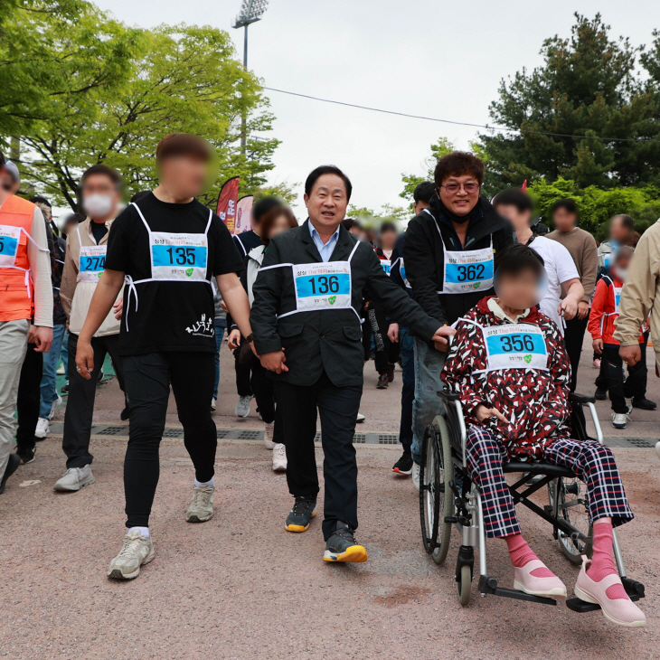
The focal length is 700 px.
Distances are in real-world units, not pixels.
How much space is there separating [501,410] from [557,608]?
0.84m

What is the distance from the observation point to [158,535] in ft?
12.0

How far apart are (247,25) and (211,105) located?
31570 mm

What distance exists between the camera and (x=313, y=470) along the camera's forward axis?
3797mm

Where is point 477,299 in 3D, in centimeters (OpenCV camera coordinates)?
(83, -17, 392)

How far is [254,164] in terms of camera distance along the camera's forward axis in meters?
24.5

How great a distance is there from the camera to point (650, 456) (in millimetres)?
5488

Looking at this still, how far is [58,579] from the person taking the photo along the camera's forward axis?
3.10 m

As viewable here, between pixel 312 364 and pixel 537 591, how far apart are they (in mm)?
1393

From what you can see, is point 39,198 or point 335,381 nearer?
point 335,381

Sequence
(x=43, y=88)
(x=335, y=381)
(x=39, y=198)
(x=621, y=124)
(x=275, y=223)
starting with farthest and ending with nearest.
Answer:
(x=621, y=124) → (x=43, y=88) → (x=39, y=198) → (x=275, y=223) → (x=335, y=381)

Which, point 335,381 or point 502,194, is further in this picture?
point 502,194

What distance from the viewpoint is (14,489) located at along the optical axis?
4.42m

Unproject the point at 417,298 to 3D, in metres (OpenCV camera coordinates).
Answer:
(0.48, -0.17, 3.81)

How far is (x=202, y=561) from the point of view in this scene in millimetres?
3326

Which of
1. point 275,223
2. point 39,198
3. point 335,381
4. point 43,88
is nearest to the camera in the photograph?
point 335,381

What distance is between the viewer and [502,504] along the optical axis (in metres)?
2.77

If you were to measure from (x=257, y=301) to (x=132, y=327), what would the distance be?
2.00 ft

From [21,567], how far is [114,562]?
0.50 m

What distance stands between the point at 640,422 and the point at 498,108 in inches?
1118

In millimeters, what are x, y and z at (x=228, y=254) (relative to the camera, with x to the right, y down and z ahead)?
(-522, -388, 3592)

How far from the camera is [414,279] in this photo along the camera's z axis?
3.86 metres

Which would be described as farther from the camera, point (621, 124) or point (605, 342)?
point (621, 124)
